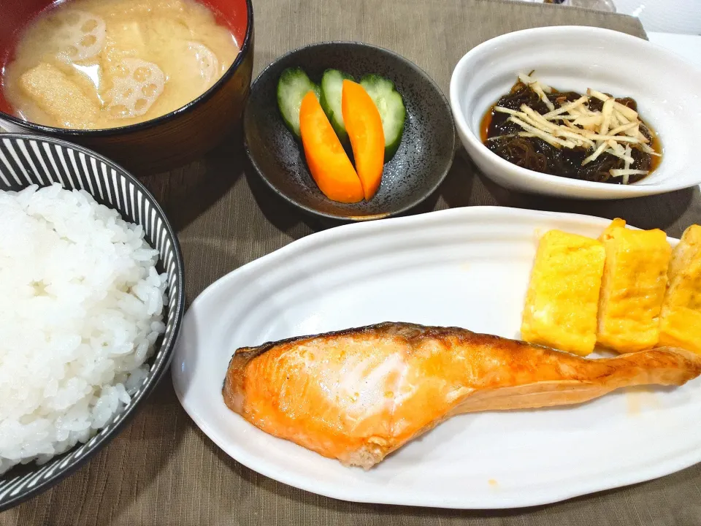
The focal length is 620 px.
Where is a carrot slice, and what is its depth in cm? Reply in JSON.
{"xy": [364, 134], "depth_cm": 29.4}
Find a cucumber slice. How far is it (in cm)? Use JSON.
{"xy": [387, 109], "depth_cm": 30.9}
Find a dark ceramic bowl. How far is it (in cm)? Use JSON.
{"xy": [396, 174], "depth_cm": 30.8}
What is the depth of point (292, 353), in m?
0.246
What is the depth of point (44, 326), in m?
0.216
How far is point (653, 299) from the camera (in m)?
0.276
